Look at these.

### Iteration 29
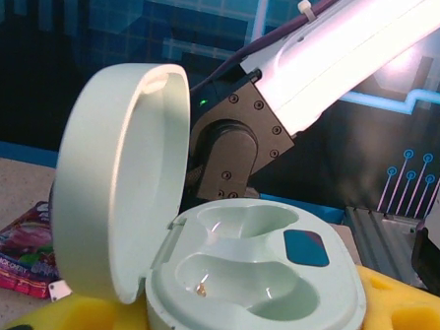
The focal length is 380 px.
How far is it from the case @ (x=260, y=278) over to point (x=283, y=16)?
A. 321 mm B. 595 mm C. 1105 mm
B.

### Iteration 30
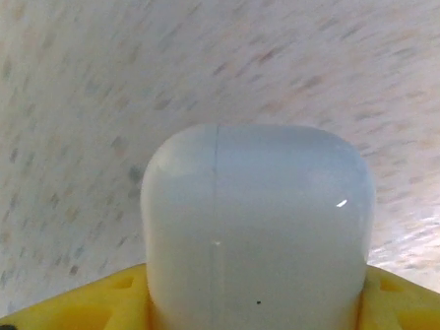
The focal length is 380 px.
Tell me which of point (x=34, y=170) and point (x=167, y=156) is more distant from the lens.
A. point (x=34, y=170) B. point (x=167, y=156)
A.
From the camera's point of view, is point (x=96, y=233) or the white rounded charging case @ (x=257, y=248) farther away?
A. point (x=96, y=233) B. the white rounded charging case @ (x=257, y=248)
A.
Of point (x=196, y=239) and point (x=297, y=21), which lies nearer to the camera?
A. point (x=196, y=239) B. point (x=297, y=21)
A.
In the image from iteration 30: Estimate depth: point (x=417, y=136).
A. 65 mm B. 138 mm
B.
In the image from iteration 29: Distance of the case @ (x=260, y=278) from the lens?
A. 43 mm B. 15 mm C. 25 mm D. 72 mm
D.
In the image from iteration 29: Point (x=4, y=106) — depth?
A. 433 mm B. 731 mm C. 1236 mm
B.
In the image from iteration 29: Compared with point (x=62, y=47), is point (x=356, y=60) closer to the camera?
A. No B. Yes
B.
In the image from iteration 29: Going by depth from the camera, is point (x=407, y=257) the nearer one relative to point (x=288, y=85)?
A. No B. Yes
A.
